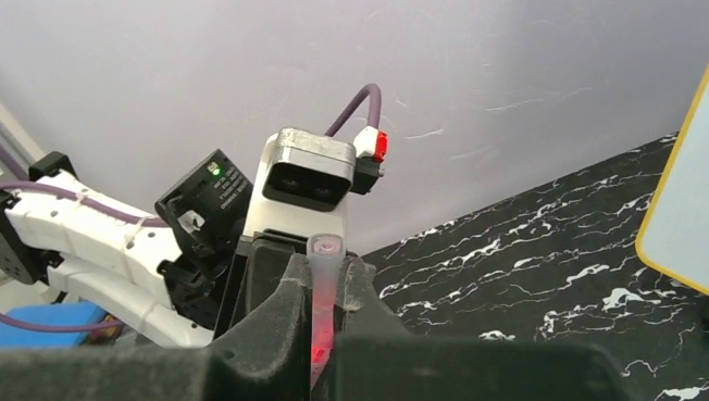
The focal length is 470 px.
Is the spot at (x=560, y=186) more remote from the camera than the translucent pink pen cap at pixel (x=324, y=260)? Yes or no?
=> Yes.
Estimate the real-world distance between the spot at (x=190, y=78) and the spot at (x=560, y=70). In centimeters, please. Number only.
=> 53.7
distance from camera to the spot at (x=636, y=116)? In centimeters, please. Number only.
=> 74.6
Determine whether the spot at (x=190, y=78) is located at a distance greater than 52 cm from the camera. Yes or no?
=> Yes.
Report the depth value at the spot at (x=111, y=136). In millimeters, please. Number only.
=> 695
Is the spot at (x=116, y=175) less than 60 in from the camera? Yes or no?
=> Yes.
